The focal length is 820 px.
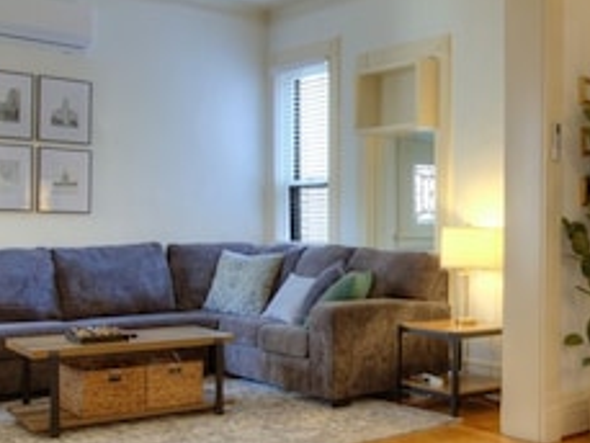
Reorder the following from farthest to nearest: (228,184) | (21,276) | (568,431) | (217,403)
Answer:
(228,184) > (21,276) > (217,403) > (568,431)

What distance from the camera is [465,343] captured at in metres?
5.41

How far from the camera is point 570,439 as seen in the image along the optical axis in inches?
160

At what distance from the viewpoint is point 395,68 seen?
627cm

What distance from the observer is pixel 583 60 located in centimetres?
420

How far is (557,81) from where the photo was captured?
406cm

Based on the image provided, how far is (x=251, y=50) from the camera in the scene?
7.69 meters

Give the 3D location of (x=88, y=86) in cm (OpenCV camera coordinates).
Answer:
(-151, -104, 693)

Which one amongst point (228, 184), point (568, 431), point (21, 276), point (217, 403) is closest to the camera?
point (568, 431)

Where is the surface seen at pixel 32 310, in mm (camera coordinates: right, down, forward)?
(-1709, 611, 6162)

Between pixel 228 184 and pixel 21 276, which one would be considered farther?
pixel 228 184

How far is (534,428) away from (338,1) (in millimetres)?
4091

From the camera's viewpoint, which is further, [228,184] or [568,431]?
[228,184]

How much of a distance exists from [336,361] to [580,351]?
1468mm

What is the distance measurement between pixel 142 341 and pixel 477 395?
199cm

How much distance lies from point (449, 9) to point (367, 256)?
6.06ft

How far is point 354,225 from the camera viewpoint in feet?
22.0

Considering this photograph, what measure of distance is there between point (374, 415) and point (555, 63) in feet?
7.29

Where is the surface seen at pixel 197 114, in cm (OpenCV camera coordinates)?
(-77, -90, 742)

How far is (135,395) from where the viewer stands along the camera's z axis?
15.9 ft

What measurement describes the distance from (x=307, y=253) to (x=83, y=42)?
2290mm

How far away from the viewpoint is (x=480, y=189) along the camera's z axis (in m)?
5.49

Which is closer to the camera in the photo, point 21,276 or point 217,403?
point 217,403
